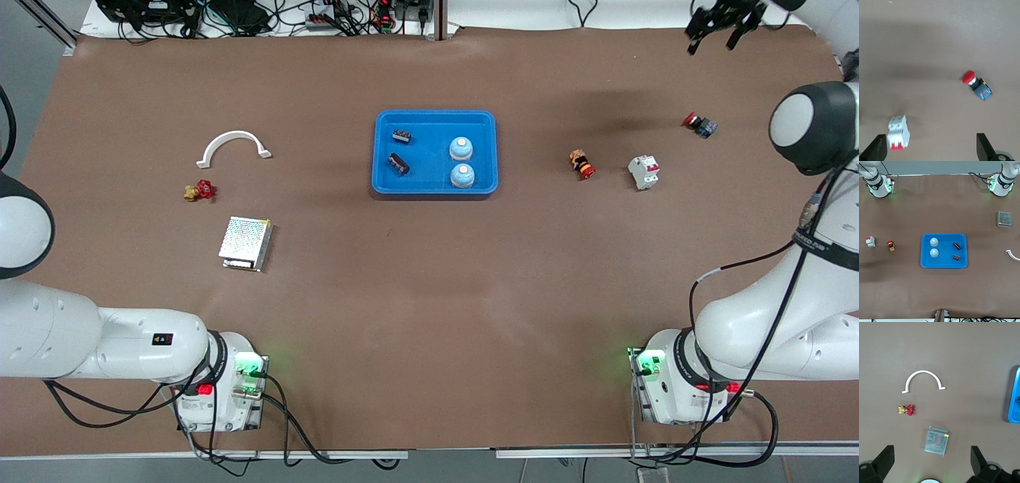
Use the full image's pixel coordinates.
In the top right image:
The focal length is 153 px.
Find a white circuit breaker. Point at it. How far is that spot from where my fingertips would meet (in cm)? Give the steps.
Where the fingertips would meet: at (931, 136), depth ≈ 16.4 cm
White circuit breaker: at (898, 132), depth ≈ 38.6 cm
Forward = object depth - fingertip depth = 38.6 - 16.4 = 22.2 cm
Right of the fingertips ≈ -9.9 cm
Down from the fingertips ≈ 7.1 cm
Total distance = √(forward² + right² + down²) = √(22.2² + (-9.9)² + 7.1²) = 25.3 cm
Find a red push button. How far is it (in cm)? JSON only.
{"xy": [977, 85], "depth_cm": 37.8}
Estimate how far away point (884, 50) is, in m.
0.371
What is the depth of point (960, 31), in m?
0.358
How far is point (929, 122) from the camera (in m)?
0.443
